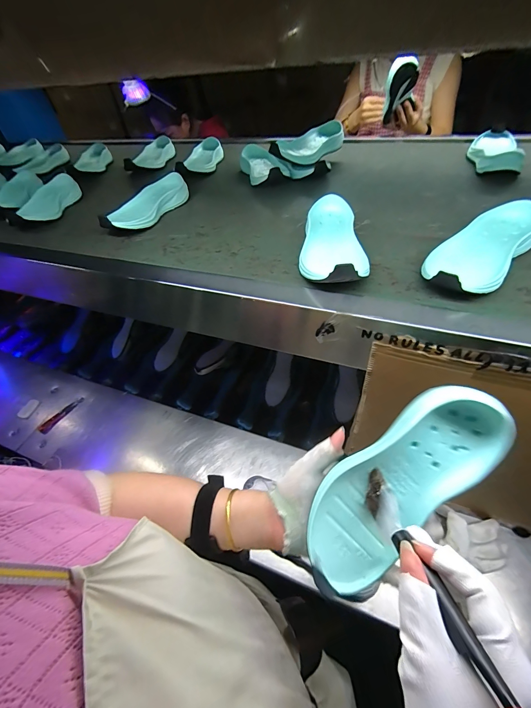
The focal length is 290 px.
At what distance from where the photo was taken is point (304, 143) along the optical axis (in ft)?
2.293

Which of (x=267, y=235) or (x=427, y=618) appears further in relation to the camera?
(x=267, y=235)

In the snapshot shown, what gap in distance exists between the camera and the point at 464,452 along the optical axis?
0.869 ft

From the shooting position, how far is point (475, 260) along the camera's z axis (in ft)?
1.236

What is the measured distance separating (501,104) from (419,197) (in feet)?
4.370

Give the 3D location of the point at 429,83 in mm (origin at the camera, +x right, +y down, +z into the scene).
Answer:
(533, -878, 953)

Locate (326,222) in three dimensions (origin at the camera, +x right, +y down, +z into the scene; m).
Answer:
(0.098, -0.211, 0.471)

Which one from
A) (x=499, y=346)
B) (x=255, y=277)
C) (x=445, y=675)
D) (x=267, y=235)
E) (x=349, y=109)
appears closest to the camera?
(x=445, y=675)

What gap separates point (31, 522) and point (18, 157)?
1329 millimetres

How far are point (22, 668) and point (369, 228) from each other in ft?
1.892

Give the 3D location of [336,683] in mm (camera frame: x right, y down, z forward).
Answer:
(83, 388, 346)

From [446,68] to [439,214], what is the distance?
819 mm

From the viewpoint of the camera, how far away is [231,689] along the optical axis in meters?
0.185

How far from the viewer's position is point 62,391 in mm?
846

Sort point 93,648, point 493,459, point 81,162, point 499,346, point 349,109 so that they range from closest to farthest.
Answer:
point 93,648, point 493,459, point 499,346, point 81,162, point 349,109

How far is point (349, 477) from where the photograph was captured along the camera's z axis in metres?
0.288

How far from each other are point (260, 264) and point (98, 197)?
0.571m

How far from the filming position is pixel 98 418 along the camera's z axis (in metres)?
0.771

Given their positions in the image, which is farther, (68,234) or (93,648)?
(68,234)

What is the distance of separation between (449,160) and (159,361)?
0.908 metres

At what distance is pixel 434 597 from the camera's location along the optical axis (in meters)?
0.198

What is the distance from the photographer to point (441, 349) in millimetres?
332

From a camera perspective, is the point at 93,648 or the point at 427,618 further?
the point at 427,618
